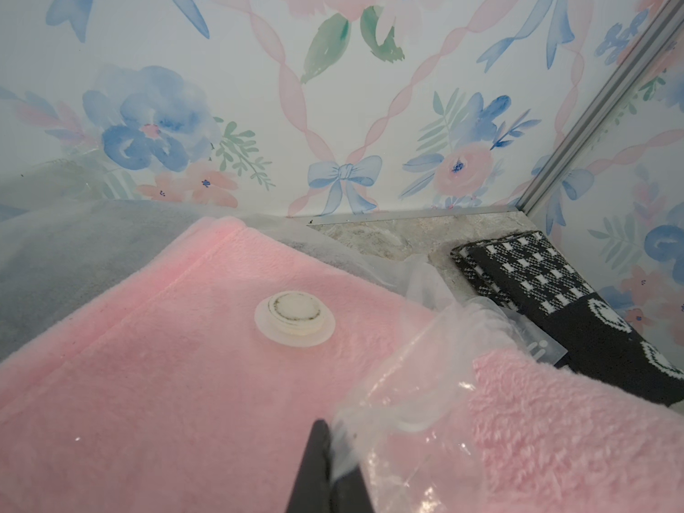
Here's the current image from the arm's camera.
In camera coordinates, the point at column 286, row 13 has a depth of 36.6 cm.
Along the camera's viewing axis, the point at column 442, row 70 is 48.4 cm out.
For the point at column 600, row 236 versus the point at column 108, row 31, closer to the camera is the point at column 108, row 31.
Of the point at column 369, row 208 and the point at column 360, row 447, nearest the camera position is the point at column 360, row 447.
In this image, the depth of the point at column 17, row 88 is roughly 32.6 cm.
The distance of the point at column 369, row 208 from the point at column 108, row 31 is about 45.9 cm.
